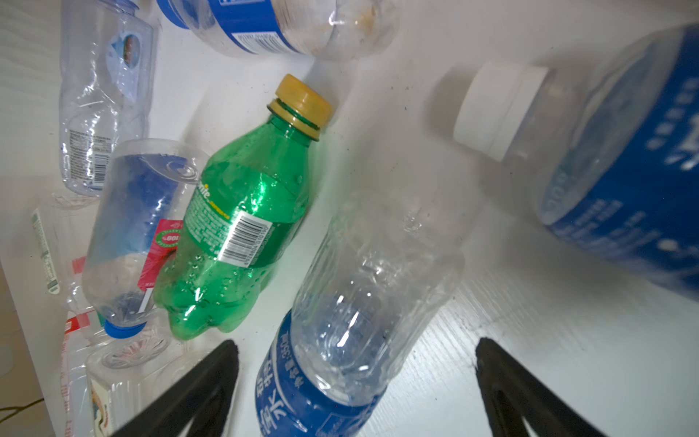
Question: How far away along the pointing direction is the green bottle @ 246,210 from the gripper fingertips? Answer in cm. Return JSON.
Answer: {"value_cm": 5.5}

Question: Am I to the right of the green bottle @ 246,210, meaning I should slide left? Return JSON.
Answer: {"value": true}

